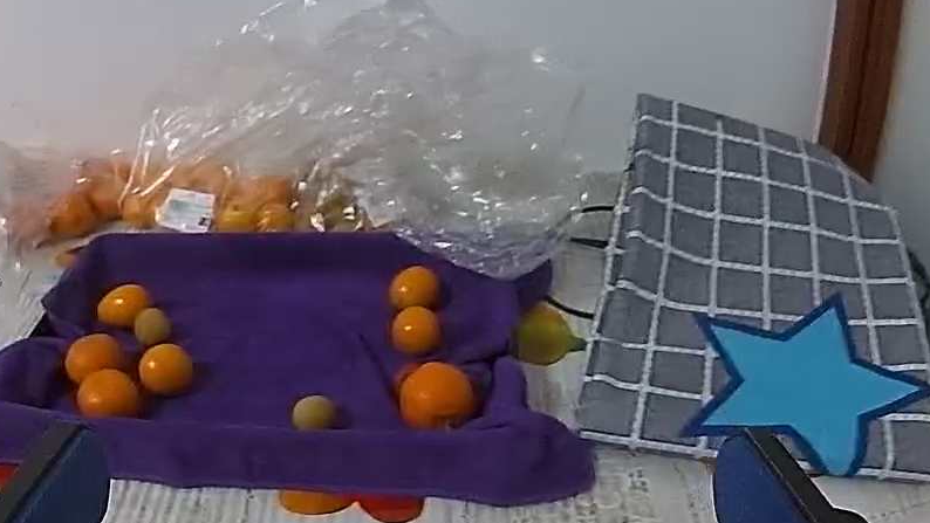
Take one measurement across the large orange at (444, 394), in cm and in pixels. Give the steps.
True size ≈ 4.3 cm
Edge pixels: (398, 394), (474, 394)
Size in pixels = 474 − 398 = 76 px
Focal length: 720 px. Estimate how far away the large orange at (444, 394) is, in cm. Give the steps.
Distance from the camera = focal length × true size / size in pixels = 720 × 4.3 / 76 = 40.7 cm
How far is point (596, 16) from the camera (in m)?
0.650
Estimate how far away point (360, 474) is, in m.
0.380
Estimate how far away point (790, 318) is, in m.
0.446
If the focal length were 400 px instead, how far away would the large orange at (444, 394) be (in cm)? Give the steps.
Distance from the camera = focal length × true size / size in pixels = 400 × 4.3 / 76 = 22.6 cm
